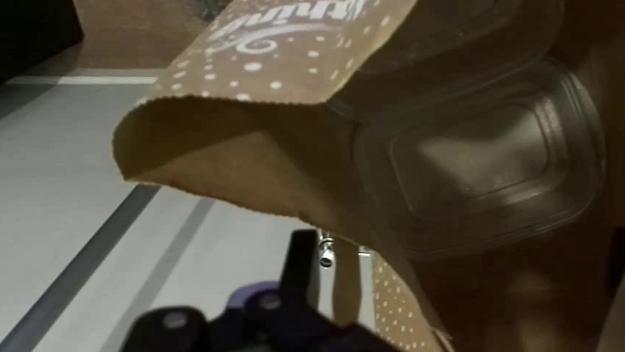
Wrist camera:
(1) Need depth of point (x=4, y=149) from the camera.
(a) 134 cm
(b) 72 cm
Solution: a
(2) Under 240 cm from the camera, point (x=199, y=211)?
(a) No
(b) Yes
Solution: b
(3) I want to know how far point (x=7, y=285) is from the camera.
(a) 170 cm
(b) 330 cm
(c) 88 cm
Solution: c
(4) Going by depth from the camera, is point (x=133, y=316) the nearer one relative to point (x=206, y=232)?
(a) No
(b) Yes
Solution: b
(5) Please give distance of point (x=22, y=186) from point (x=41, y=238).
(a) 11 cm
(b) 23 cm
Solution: b
